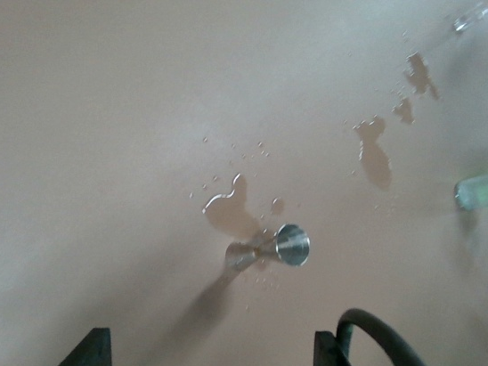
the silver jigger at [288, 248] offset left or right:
Right by 7 centimetres.
